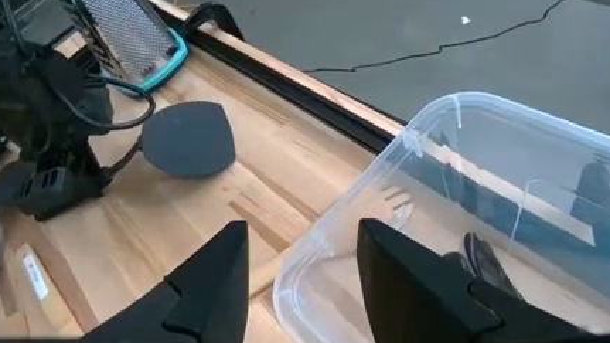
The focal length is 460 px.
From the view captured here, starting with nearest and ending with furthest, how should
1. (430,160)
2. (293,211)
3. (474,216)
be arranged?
(430,160) < (474,216) < (293,211)

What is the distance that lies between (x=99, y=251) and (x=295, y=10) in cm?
197.5

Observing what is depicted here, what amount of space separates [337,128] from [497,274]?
223 millimetres

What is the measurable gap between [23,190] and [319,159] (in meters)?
0.320

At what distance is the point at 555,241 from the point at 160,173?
0.421 m

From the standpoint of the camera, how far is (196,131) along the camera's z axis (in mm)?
559

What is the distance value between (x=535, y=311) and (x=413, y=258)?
0.071 feet

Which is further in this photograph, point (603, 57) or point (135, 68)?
point (603, 57)

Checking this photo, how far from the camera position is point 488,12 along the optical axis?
6.077 feet

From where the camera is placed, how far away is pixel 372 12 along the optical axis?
208.0cm

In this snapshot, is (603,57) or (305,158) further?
(603,57)

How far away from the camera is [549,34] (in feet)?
5.452

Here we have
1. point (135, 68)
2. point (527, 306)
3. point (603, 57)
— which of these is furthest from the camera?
point (603, 57)

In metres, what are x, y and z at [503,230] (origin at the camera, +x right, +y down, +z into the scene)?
(0.162, 0.048, 0.392)

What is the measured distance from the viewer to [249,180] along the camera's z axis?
0.510 m

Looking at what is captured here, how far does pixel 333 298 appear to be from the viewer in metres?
0.405

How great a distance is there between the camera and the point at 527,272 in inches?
14.59

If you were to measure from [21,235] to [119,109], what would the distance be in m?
0.221

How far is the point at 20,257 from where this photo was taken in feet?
1.788

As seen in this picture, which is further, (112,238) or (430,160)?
(112,238)

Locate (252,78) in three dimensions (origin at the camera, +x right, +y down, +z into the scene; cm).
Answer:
(-7.1, -12.4, 60.8)

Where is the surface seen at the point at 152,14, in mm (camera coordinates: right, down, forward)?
(-216, -221, 623)

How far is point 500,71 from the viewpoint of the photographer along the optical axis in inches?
63.96
